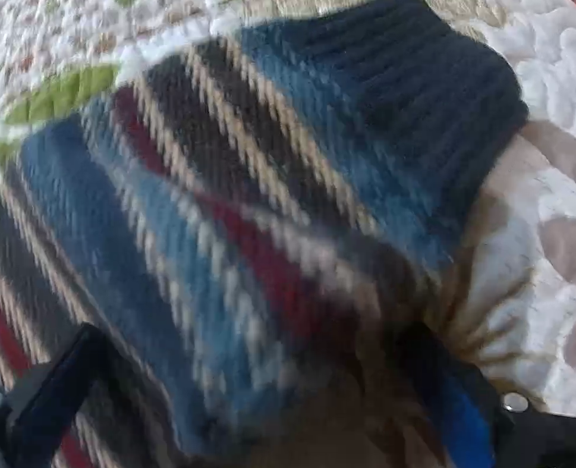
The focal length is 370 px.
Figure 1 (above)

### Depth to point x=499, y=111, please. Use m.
roughly 0.112 m

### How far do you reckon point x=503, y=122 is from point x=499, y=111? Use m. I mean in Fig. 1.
roughly 0.004 m

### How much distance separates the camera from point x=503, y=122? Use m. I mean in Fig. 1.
roughly 0.112 m

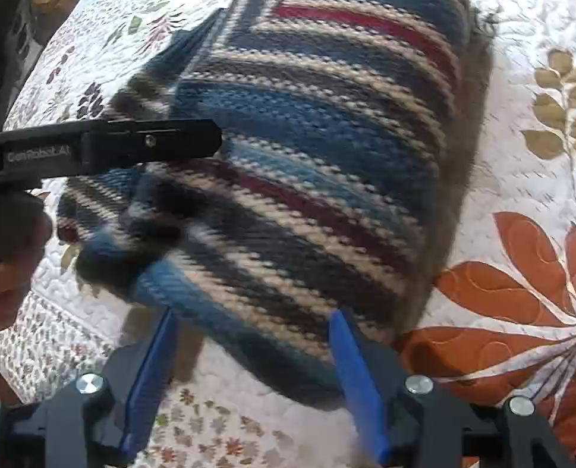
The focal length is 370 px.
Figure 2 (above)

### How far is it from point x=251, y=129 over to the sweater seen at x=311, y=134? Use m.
roughly 0.032 m

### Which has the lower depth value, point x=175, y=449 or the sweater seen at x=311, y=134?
the sweater seen at x=311, y=134

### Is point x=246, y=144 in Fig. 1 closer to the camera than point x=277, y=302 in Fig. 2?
yes

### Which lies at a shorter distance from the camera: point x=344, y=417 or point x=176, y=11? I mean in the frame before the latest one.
point x=344, y=417

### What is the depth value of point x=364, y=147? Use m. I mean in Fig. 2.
roughly 0.149 m

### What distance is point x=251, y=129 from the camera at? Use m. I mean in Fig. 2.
roughly 0.170 m

